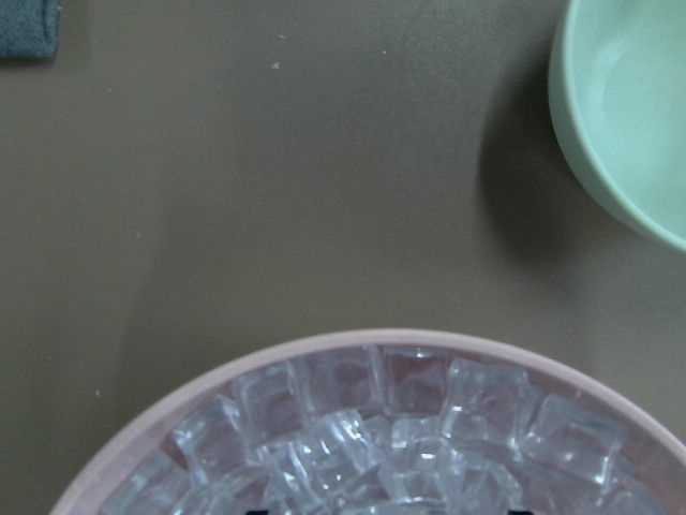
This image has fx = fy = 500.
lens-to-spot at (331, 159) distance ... 8.4in
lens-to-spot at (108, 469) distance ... 5.0in
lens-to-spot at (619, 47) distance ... 8.1in
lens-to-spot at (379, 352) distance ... 5.7in
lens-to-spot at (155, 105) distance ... 8.4in
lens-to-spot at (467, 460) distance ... 6.1in
